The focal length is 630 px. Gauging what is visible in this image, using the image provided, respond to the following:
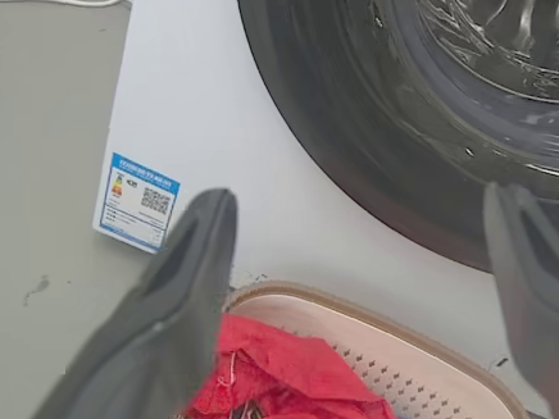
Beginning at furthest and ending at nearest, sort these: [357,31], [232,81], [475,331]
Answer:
[475,331]
[232,81]
[357,31]

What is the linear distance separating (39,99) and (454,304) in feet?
1.950

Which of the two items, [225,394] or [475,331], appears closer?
[225,394]

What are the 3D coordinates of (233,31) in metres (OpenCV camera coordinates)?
(-0.035, -0.139, 0.494)

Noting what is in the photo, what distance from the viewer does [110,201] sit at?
2.197 feet

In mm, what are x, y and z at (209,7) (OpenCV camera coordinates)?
(-53, -156, 488)

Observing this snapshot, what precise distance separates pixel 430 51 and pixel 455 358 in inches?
10.67

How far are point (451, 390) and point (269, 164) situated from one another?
265mm

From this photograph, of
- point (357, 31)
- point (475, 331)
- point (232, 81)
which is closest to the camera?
point (357, 31)

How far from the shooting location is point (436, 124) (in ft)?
1.559

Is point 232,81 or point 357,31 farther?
point 232,81

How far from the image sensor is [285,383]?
52.3cm

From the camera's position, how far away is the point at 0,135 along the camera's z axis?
31.82 inches

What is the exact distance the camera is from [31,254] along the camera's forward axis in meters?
0.706

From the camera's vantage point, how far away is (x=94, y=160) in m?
0.814

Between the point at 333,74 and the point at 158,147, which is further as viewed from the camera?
the point at 158,147

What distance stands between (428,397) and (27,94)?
24.88 inches

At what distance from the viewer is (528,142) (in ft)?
1.605

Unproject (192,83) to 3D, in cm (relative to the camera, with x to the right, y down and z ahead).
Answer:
(-7.1, -10.6, 54.1)

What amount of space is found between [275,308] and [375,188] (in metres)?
0.143

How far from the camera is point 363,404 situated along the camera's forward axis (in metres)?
0.552

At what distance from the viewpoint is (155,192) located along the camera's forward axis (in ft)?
2.104

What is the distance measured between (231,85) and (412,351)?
11.23 inches
